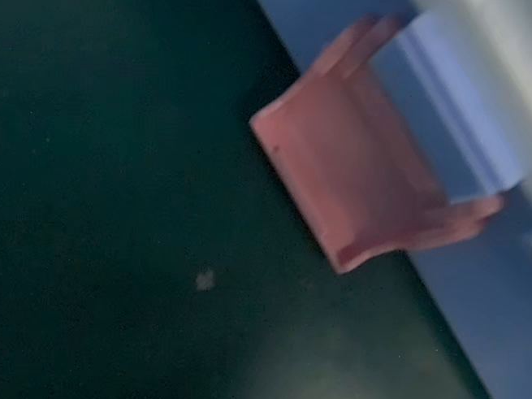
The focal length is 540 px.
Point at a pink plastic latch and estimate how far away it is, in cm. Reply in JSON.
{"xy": [336, 139], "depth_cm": 13.8}
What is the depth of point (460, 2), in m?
0.09
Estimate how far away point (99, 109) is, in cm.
15.3
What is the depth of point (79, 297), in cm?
14.7
